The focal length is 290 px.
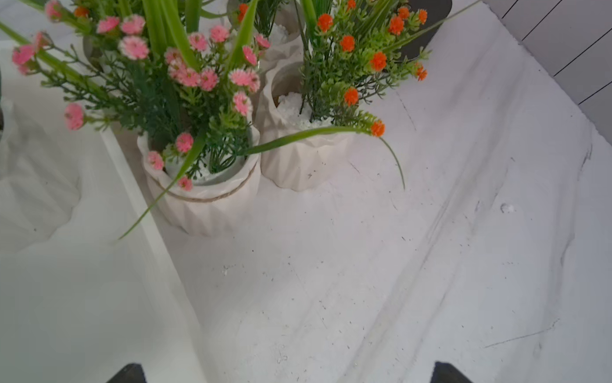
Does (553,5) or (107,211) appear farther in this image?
(553,5)

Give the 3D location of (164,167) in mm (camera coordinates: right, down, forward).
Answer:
(-92, -15, 185)

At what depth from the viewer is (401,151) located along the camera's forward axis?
345mm

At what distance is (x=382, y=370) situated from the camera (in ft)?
0.806

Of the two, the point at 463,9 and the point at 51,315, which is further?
the point at 463,9

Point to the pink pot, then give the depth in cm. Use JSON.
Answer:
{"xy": [205, 205], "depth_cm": 19.8}

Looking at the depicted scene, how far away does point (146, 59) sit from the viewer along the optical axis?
13.0cm

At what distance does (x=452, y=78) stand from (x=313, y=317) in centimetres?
34.7

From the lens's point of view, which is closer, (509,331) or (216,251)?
(216,251)

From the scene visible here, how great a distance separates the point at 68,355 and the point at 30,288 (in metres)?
0.054

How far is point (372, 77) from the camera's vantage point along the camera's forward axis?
191mm

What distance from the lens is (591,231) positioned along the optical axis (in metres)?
0.371

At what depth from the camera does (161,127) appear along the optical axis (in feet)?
0.543

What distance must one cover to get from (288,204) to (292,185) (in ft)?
0.056

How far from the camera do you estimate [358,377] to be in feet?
0.779

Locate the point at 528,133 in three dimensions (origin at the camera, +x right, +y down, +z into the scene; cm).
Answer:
(28.4, -6.8, 41.3)

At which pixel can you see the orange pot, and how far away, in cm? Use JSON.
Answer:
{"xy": [301, 163], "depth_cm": 25.2}

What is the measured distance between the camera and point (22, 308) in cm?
18.8

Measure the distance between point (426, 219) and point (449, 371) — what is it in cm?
24.3
